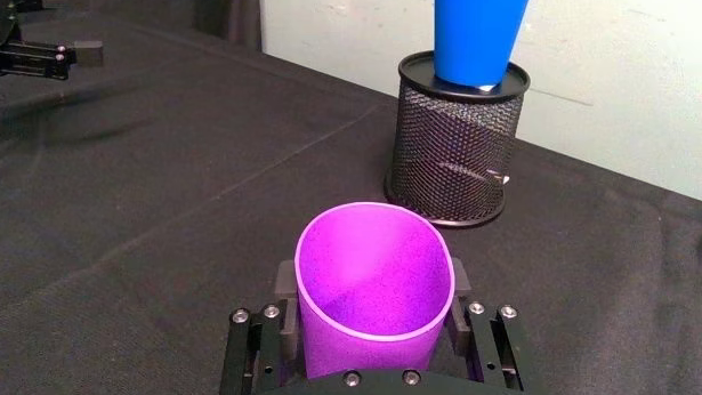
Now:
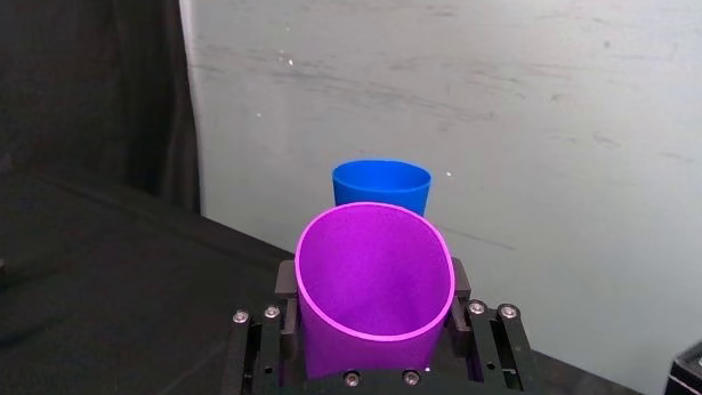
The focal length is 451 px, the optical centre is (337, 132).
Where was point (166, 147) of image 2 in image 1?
[230, 6]
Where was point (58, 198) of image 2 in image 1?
[134, 37]
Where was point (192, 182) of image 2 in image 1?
[255, 44]
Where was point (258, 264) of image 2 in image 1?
[330, 93]
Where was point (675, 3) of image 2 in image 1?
out of view
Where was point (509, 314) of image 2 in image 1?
on the gripper
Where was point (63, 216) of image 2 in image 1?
[141, 50]
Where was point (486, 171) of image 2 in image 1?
[572, 20]
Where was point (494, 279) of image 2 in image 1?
[564, 137]
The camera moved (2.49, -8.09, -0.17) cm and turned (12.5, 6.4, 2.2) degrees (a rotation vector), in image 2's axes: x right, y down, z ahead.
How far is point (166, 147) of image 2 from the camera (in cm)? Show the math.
In image 1: (230, 6)
Lens distortion: small
With the camera's turn undone = (230, 6) rotated by (-12.5, -6.4, -2.2) degrees = (177, 110)
Parallax in y = 110 - 147 = -37 px
Pixels from centre = 110 - 132 = -22 px
Depth = (focal length * move down - pixels from centre * move ahead) / parallax = (451 * (-8.09) - (-22) * (-0.17)) / (-37) = (-3648.59 - 3.74) / (-37) = -3652.33 / (-37) = 98.7 cm
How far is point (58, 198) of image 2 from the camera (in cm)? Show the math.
In image 1: (134, 37)
Lens distortion: small
With the camera's turn undone = (134, 37) rotated by (-12.5, -6.4, -2.2) degrees = (73, 143)
Parallax in y = 143 - 198 = -55 px
Pixels from centre = 143 - 132 = 11 px
Depth = (focal length * move down - pixels from centre * move ahead) / parallax = (451 * (-8.09) - 11 * (-0.17)) / (-55) = (-3648.59 - (-1.87)) / (-55) = -3646.72 / (-55) = 66.3 cm
